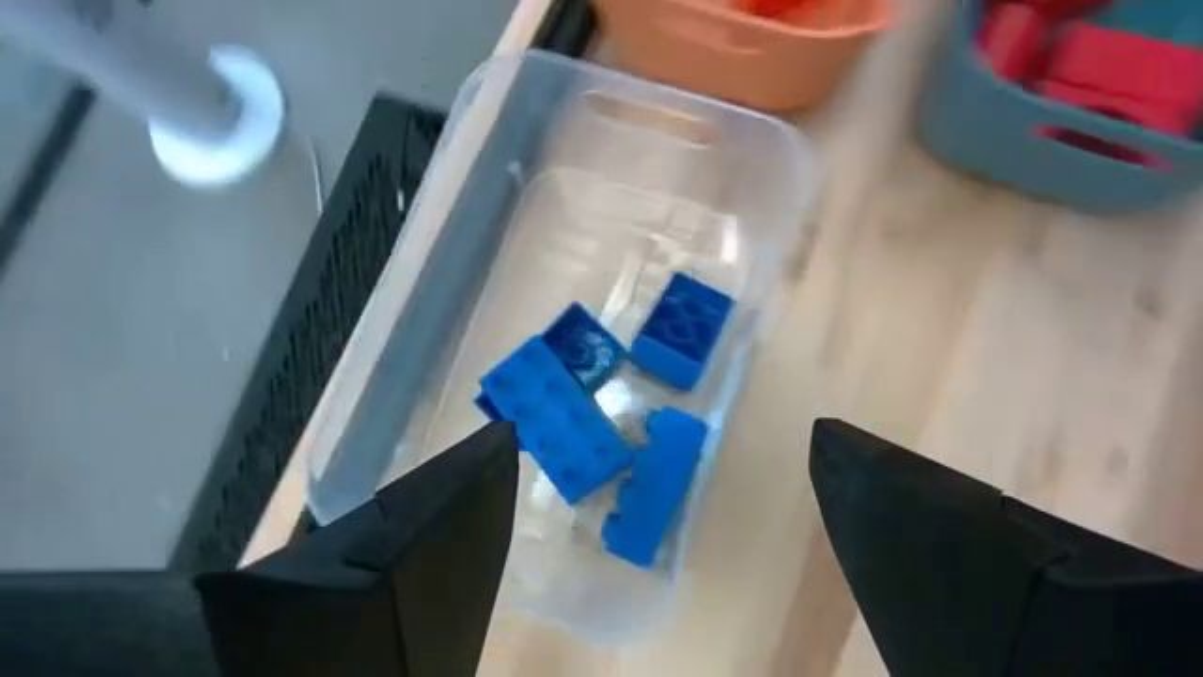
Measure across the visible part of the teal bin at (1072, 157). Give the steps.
Physical size: about 11.3 cm
Edges: (933, 61), (1154, 206)
Size in pixels = sqrt((1154 - 933)^2 + (206 - 61)^2) = 264 px
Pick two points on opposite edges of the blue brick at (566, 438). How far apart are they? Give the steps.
Physical size: about 6.4 cm
Edges: (502, 361), (603, 482)
Size in pixels = sqrt((603 - 502)^2 + (482 - 361)^2) = 158 px
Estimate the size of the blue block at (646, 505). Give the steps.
Physical size: about 6.1 cm
Edges: (626, 557), (684, 414)
Size in pixels = sqrt((684 - 626)^2 + (557 - 414)^2) = 154 px
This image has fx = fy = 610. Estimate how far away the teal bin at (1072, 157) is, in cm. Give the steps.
Depth = focal length * physical size / size in pixels = 610 * 11.3 / 264 = 26.1 cm
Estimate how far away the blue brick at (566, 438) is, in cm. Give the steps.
Depth = focal length * physical size / size in pixels = 610 * 6.4 / 158 = 24.7 cm
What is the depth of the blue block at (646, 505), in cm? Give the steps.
Depth = focal length * physical size / size in pixels = 610 * 6.1 / 154 = 24.2 cm
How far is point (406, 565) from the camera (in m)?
0.062
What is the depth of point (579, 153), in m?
0.312
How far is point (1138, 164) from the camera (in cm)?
23.4
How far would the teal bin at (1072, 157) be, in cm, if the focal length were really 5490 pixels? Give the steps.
Depth = focal length * physical size / size in pixels = 5490 * 11.3 / 264 = 235.0 cm
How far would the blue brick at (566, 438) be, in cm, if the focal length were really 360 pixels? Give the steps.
Depth = focal length * physical size / size in pixels = 360 * 6.4 / 158 = 14.6 cm
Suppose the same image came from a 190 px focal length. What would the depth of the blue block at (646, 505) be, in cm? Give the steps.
Depth = focal length * physical size / size in pixels = 190 * 6.1 / 154 = 7.5 cm
